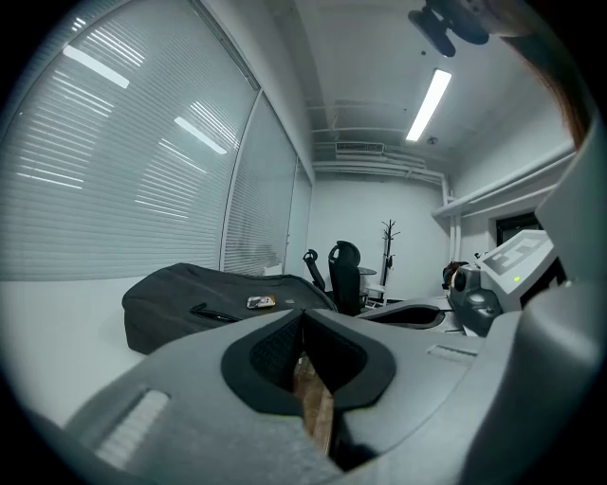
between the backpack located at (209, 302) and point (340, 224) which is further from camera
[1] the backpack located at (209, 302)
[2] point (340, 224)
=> 2
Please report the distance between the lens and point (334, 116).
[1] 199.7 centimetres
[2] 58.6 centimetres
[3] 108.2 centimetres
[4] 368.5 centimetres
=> 1
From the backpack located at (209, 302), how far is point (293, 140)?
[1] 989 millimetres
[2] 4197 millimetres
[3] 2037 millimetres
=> 3
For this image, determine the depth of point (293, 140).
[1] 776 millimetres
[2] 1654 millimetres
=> 2
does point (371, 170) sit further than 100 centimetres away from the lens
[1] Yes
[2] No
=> 1
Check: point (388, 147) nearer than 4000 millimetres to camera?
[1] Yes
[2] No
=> 1
